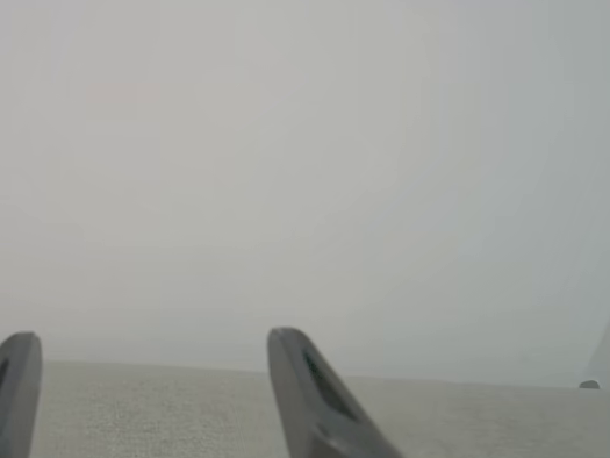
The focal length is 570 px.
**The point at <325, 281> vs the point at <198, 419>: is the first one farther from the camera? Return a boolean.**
True

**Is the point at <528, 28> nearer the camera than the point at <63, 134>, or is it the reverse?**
The point at <63, 134>

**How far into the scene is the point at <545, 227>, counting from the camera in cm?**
About 73.1 cm

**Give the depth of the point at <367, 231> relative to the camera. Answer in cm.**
About 66.2 cm

